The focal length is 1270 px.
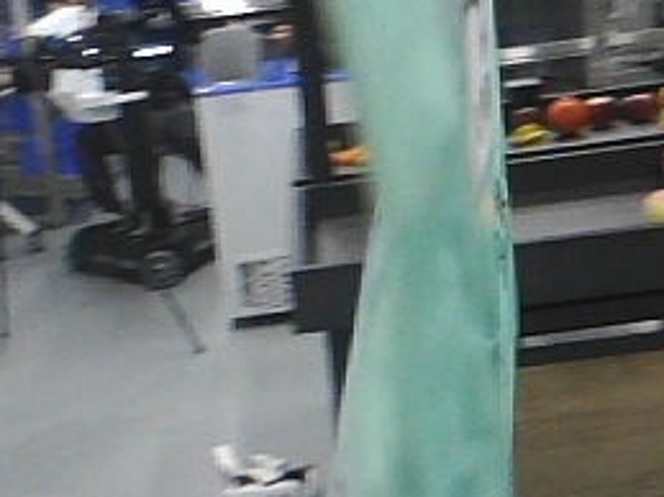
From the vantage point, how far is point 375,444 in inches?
3.13

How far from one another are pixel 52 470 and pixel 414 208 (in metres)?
3.220

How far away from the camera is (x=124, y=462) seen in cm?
315.1

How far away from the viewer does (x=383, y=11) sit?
0.079 metres

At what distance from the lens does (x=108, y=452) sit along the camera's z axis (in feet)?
10.611

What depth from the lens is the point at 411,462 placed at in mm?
79

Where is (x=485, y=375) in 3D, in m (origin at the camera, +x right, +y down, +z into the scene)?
(0.010, 0.008, 0.081)

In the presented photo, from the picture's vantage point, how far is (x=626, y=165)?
2481mm

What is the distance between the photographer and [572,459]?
2012 millimetres

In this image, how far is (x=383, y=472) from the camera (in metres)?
0.079

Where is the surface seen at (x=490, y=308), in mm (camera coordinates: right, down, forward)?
(10, 4, 82)

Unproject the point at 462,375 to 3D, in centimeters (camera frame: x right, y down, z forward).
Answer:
(0.8, 0.8, 8.0)

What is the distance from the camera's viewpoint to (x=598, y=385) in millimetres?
1980
